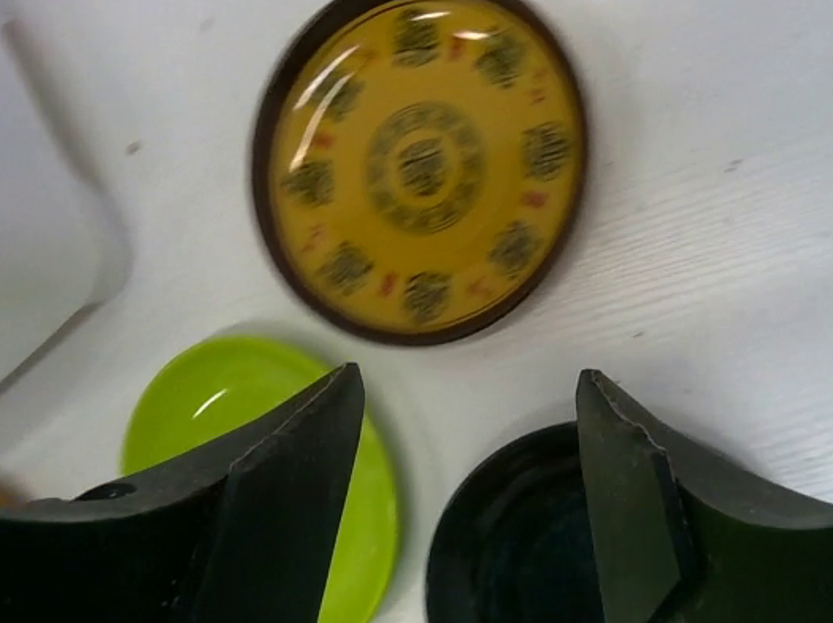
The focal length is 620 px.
Q1. Along the direction of approach, how far does the dark gold-patterned plate at (421, 138) lie ahead of the tips?
A1. 140 mm

Q2. From the wrist camera view, how far is the lime-green plate at (230, 378) from the fingertips?
A2. 178 mm

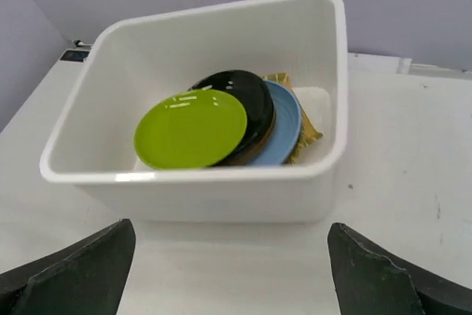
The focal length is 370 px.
Q3. Along the direction of approach, how far does the light blue plate at (287, 124) lie ahead of the tips?
A3. 273 mm

Q4. From the wrist camera view, how far is the lime-green plate at (192, 129) from the fingertips?
A4. 352 mm

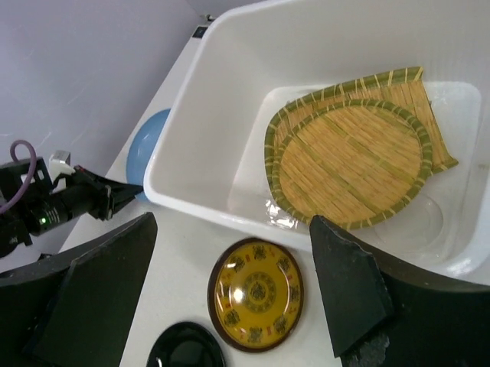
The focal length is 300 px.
Q5. Along the direction of approach, how far does the plastic bin at (268, 53) lie ahead of the tips?
A5. 348 mm

Q6. From the wrist camera view, how far is the woven straw-yellow plate at (354, 162) from the fingertips?
A6. 252 mm

